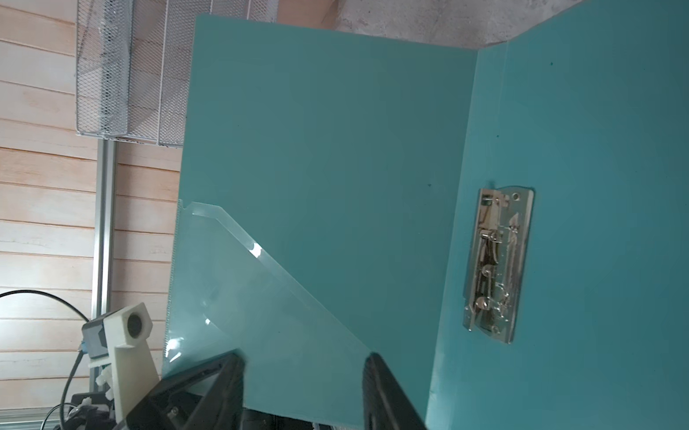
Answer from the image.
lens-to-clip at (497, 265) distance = 22.9 cm.
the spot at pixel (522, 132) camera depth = 22.2 cm.
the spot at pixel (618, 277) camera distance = 17.3 cm.
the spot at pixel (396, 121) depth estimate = 24.1 cm.
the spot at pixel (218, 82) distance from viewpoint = 21.0 cm.
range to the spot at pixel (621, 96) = 17.7 cm.
